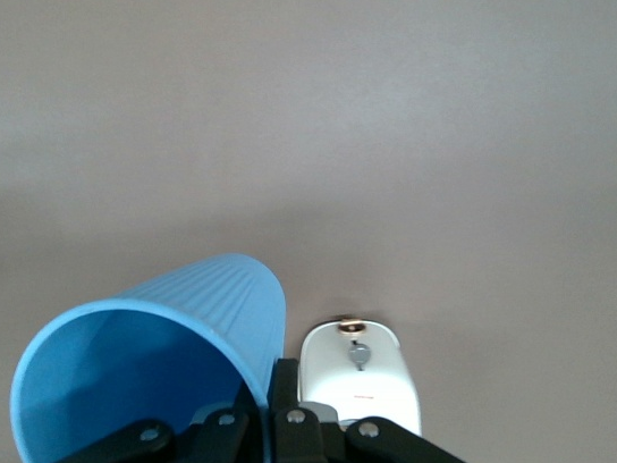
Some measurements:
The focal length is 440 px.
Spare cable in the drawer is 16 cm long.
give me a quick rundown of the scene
A blue ribbed cup is at the lower left, with a white rounded object carrying a small metal piece beside it. Black gripper fingers reach in from the bottom edge, close to both. The rest is a plain greyish surface.

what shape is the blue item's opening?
The opening is round.

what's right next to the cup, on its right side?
a white object with a small metal piece on it

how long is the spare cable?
The spare cable is 16 cm long.

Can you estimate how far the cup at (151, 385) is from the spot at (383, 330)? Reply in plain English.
approx 454 mm

